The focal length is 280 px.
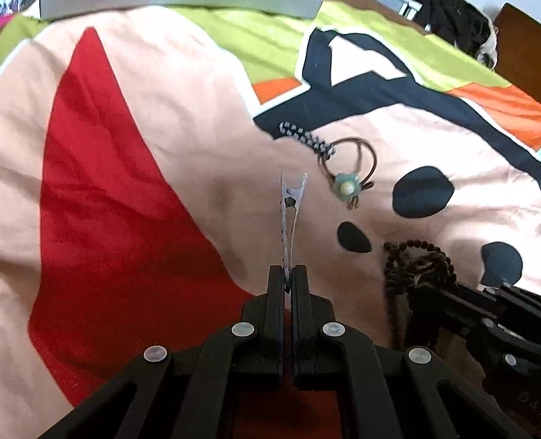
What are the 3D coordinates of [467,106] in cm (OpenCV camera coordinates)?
(31.7, -17.9, 34.2)

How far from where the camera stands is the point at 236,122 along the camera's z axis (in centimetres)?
24.3

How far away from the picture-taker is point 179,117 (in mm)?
220

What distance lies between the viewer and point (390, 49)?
368mm

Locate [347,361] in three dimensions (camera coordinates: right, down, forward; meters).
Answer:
(0.020, 0.038, 0.066)

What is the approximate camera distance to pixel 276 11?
28.0 centimetres

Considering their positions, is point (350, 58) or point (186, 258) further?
point (350, 58)

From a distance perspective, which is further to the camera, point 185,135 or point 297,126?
point 297,126

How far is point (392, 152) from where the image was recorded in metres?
0.280

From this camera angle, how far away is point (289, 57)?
26.0 centimetres

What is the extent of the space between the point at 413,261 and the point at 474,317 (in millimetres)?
59

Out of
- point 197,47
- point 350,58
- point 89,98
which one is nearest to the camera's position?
point 89,98

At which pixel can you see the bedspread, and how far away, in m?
(145, 86), 0.208 m

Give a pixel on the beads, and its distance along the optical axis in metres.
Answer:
(417, 264), 0.159 metres

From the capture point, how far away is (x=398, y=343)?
0.474 ft

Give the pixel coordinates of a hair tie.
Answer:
(347,168)

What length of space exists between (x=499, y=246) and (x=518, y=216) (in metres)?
0.083

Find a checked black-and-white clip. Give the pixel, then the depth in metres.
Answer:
(308,138), 0.258 metres

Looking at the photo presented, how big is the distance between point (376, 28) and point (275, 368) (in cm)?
51.4

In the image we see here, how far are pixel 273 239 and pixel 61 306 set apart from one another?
13.9 centimetres

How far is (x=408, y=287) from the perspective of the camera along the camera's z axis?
14.8 centimetres

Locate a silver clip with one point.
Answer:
[290,214]
